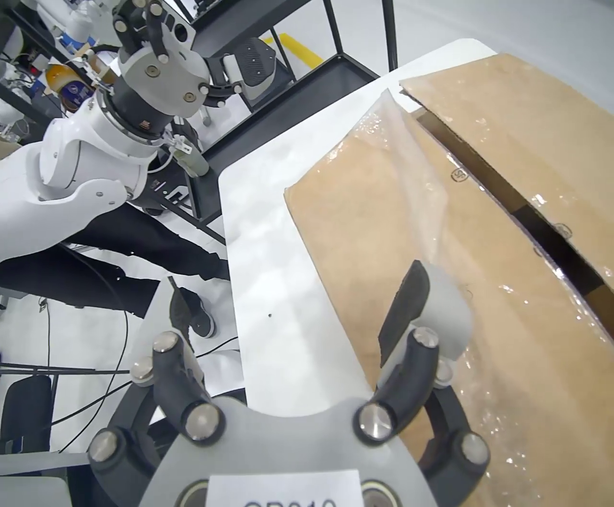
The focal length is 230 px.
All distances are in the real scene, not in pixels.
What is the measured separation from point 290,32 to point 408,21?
91.1 cm

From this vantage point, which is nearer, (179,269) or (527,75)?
(527,75)

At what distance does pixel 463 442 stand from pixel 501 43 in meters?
1.86

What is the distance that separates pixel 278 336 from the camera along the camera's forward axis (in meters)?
0.35

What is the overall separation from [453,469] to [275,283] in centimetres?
32.9

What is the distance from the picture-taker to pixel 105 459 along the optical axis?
0.198 ft

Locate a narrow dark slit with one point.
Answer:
(542, 230)

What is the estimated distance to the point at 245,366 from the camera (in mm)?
352

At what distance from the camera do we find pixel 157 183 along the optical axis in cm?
123.6

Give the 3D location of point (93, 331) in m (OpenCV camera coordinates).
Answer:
(-1.215, 0.464, 1.355)

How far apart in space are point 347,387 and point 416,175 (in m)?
0.26

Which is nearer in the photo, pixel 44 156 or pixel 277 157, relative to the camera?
pixel 44 156

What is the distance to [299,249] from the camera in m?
0.39

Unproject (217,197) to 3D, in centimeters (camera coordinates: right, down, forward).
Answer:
(-27.9, -19.2, 80.2)

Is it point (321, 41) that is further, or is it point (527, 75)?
point (321, 41)

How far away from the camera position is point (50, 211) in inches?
9.84

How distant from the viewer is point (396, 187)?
165mm

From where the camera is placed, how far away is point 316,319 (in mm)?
336
